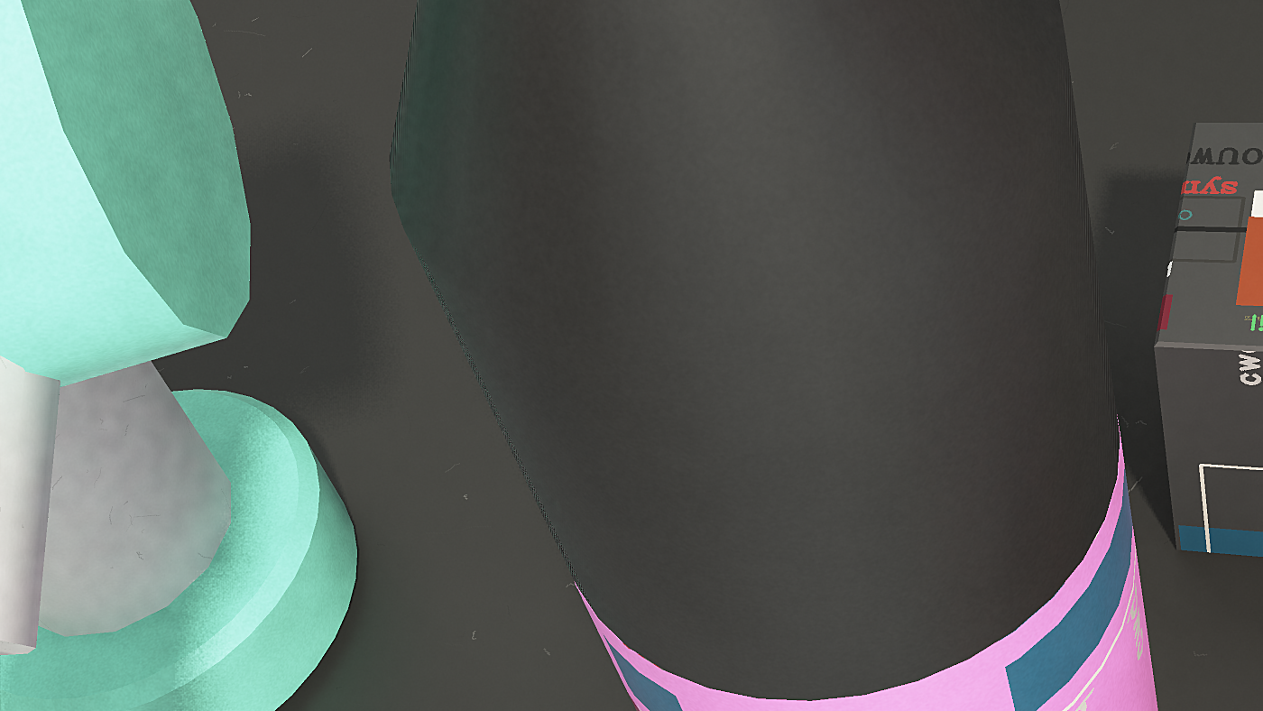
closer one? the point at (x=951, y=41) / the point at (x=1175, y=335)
The point at (x=951, y=41)
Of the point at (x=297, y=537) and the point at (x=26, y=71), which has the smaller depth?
The point at (x=26, y=71)
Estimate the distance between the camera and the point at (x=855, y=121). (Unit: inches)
Roughly 8.5 inches
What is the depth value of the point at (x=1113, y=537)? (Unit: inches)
Roughly 11.4 inches
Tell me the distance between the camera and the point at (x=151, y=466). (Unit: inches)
Roughly 18.4 inches
